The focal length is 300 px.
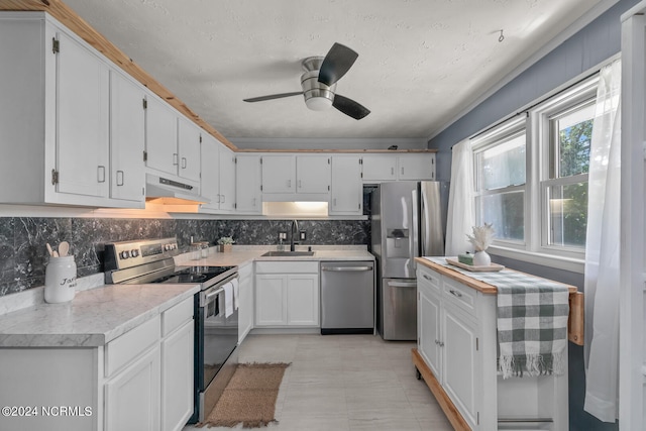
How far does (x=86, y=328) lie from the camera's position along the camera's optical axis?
119 centimetres

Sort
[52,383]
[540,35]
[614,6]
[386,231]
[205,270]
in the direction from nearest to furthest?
[52,383]
[614,6]
[540,35]
[205,270]
[386,231]

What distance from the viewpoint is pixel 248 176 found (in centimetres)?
401

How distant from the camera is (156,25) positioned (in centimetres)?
178

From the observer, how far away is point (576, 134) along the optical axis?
76.1 inches

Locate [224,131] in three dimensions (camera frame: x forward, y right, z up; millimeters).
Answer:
(4016, -1310, 1115)

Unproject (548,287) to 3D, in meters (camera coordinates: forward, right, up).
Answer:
(1.54, 1.15, -0.37)

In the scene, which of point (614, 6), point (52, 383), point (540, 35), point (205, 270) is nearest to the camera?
point (52, 383)

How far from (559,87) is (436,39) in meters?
0.81

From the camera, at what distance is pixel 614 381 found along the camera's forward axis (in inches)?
55.3

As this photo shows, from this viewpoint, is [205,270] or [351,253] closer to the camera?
[205,270]

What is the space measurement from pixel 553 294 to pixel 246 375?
2.37 metres

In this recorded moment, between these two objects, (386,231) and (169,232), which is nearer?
(169,232)

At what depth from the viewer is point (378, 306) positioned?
3631 millimetres

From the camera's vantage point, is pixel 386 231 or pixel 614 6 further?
pixel 386 231

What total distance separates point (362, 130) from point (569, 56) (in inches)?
91.2

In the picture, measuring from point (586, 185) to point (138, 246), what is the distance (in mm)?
3110

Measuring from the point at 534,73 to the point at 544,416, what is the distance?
2.16 metres

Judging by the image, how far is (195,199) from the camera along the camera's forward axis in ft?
7.98

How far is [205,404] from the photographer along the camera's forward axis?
204 centimetres

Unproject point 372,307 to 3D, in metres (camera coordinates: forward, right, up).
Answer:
(3.62, 0.60, -1.10)

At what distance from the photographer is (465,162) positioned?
3.05m

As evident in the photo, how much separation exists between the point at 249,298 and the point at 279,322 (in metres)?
0.48
